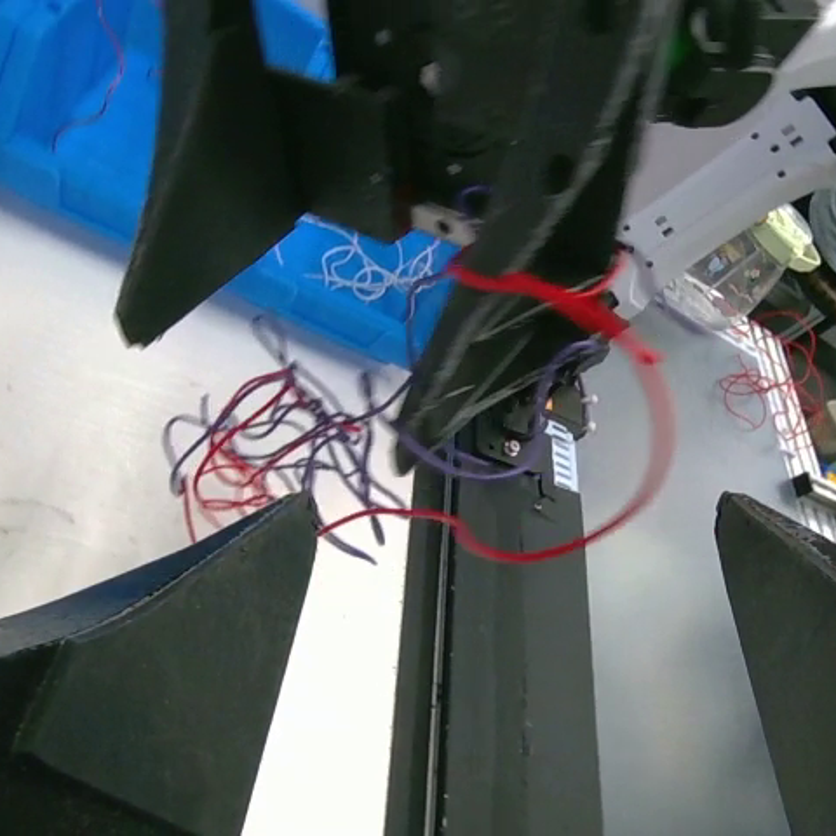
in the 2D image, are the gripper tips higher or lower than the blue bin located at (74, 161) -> The gripper tips are lower in the 2D image.
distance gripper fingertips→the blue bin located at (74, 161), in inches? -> My estimate: 17 inches.
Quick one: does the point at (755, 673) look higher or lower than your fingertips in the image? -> In the image, the point at (755, 673) appears lower than the fingertips.
